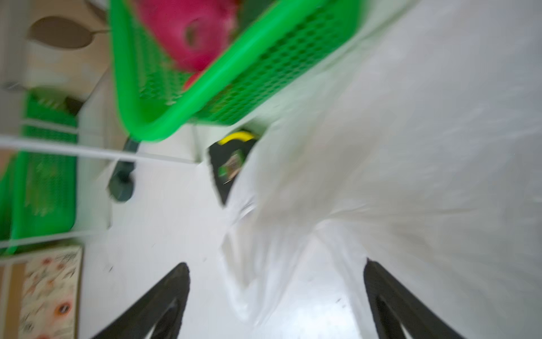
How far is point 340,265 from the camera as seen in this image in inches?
6.23

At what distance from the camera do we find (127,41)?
0.190 metres

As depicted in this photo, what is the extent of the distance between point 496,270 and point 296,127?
0.536 ft

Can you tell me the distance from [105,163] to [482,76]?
23.66 inches

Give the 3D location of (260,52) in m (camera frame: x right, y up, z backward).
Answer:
(-0.011, 0.064, -0.116)

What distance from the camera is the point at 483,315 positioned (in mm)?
115

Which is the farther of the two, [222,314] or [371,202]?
[222,314]

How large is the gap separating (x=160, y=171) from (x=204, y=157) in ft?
0.352

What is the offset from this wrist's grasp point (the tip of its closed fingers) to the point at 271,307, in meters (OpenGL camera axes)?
(-0.005, -0.079, -0.090)

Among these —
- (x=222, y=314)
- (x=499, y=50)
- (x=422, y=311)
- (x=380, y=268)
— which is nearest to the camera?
(x=422, y=311)

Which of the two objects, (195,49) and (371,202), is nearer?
(371,202)

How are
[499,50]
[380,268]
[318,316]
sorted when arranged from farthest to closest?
[318,316] → [499,50] → [380,268]

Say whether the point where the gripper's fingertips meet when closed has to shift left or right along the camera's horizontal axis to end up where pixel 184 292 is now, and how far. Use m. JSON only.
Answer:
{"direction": "left", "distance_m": 0.044}

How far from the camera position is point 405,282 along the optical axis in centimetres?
13.6

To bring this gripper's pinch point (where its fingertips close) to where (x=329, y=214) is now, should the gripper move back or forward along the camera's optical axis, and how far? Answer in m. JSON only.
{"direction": "forward", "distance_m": 0.072}

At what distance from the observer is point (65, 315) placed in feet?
1.358

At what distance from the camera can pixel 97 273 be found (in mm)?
395

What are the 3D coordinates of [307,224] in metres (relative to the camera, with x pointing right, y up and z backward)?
(0.027, -0.052, -0.175)

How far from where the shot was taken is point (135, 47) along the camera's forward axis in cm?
19.3

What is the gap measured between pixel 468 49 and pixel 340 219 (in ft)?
0.467

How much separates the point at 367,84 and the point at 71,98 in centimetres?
77.2

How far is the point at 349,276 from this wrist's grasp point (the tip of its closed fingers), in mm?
91

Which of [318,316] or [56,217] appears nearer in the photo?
[318,316]

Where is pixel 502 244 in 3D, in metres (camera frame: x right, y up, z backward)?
(0.134, -0.045, -0.113)

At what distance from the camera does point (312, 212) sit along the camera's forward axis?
0.173m

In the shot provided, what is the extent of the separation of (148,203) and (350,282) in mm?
319

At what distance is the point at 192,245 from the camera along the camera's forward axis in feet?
0.824
